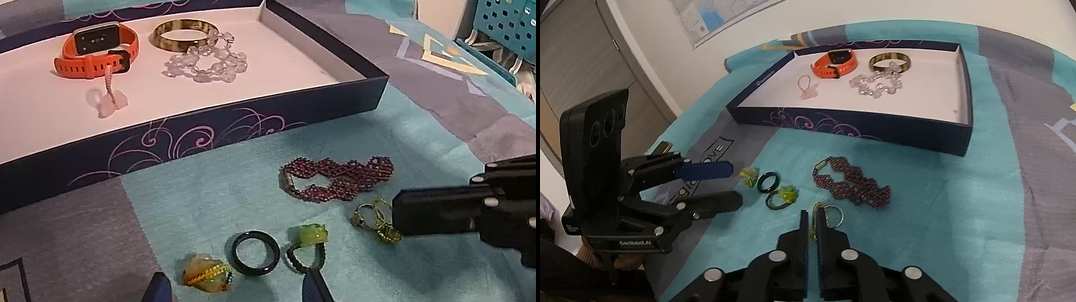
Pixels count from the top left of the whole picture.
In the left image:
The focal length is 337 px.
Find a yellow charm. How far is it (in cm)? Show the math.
Position in the image: (205, 272)
Edges: (185, 266), (230, 281)
Apparent size = sqrt((230 - 185)^2 + (281 - 266)^2) = 47 px
True size ≈ 2.1 cm
Distance from the camera = focal length * true size / apparent size = 337 * 2.1 / 47 = 15.1 cm
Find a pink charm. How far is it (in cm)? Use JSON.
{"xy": [107, 102], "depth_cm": 21.6}
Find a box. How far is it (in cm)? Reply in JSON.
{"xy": [178, 147], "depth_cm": 18.3}
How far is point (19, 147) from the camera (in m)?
0.181
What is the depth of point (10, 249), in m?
0.138
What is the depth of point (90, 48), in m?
0.260
